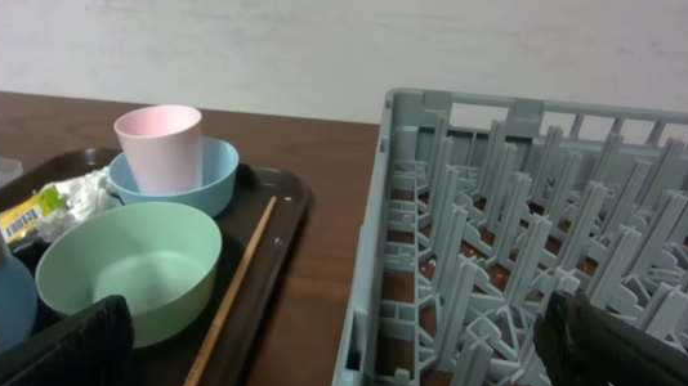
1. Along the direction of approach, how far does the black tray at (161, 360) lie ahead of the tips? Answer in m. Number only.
0.120
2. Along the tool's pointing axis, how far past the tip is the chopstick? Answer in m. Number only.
0.112
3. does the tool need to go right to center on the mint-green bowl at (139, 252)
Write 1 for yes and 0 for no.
0
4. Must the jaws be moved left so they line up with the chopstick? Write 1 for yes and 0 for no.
1
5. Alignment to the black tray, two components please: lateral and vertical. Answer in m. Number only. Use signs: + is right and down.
-0.107, 0.145
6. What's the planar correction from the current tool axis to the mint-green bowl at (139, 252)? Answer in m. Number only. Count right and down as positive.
-0.155, 0.125
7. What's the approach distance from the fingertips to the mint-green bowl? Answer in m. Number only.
0.211
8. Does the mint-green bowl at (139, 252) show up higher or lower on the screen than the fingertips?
higher
